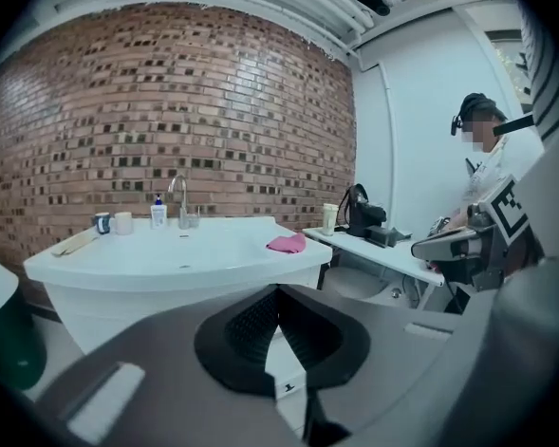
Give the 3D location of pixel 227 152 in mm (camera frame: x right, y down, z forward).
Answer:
(-284, -386, 700)

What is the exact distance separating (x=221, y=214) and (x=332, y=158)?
37.51 inches

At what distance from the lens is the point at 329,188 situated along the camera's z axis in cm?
112.3

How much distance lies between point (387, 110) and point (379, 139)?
27.6 cm

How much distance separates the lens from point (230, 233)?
0.608 metres

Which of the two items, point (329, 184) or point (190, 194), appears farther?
point (329, 184)

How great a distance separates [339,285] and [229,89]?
1375 millimetres

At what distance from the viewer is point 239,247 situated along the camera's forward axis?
19.07 inches

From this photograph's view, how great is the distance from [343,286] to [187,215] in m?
0.985

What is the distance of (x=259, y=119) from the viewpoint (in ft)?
2.408

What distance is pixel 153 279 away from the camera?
244mm

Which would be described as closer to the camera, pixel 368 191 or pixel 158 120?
pixel 158 120

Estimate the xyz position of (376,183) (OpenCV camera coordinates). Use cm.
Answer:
(84.8, -34.1, 108.7)

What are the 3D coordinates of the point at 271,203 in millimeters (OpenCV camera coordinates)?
(-48, -127, 898)

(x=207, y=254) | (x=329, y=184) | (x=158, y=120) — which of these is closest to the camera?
(x=207, y=254)

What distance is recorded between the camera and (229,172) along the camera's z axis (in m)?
0.730

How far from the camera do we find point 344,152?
112.6 cm

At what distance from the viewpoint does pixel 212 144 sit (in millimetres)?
652

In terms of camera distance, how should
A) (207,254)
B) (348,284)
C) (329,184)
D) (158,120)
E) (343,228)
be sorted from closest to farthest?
(207,254) < (158,120) < (348,284) < (343,228) < (329,184)

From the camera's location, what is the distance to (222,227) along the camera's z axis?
0.688 meters

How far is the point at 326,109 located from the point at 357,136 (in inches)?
17.22

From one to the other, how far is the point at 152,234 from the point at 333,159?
1.286m
